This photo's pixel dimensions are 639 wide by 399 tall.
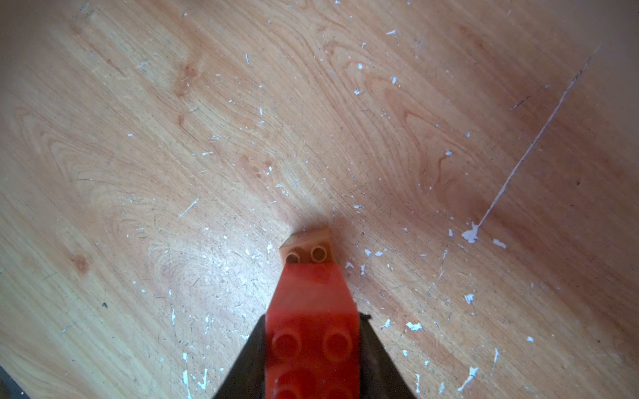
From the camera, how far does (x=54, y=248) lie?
0.190 metres

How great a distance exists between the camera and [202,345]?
0.187m

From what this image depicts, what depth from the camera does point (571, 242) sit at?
0.172 m

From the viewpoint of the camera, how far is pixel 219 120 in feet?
0.589

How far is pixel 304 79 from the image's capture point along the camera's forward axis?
17.6cm

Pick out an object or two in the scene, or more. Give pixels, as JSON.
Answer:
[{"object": "tan brick", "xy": [307, 249]}, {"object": "glossy red studded brick", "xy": [312, 296]}]

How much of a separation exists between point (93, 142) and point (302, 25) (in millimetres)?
193

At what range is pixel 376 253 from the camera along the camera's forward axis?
0.584 feet

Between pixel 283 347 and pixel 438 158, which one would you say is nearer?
pixel 283 347

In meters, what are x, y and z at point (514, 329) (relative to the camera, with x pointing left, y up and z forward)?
(-0.143, -0.089, 0.176)

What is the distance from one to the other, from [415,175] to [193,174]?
0.173m

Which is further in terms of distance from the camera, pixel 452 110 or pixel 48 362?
pixel 48 362

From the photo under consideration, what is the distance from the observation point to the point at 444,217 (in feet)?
0.575

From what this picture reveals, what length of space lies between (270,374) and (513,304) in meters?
0.189

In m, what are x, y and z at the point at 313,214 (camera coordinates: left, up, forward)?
(0.005, -0.010, 0.179)

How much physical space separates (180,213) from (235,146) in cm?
6.8

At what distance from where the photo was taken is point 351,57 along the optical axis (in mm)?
174
